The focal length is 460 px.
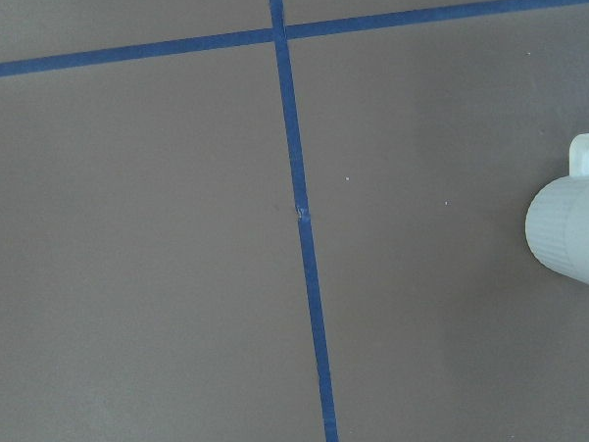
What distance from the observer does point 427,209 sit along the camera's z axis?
13.87 inches

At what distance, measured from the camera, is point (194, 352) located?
356 millimetres

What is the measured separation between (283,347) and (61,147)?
229 mm

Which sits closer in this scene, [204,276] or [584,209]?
[584,209]

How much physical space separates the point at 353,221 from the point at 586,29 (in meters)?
0.23

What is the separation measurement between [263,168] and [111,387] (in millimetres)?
209

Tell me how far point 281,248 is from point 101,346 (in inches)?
6.30

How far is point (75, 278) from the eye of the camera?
35.1 cm

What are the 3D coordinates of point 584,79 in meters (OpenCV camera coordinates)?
(0.222, -0.108, 0.348)

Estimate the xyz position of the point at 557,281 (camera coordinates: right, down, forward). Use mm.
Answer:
(207, 48, 357)

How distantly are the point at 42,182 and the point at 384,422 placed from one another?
325 mm

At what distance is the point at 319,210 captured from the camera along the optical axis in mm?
351

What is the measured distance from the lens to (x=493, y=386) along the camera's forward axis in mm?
362

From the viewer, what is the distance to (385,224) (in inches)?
13.88

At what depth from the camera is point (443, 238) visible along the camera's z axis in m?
0.35

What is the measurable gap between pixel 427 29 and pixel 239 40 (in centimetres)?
14.2

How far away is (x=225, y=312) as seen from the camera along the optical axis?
35.5 cm

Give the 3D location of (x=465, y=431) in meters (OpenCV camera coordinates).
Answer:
(0.137, 0.169, 0.364)

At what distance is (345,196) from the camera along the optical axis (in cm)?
35.1

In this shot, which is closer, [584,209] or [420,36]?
[584,209]

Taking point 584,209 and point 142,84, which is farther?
point 142,84
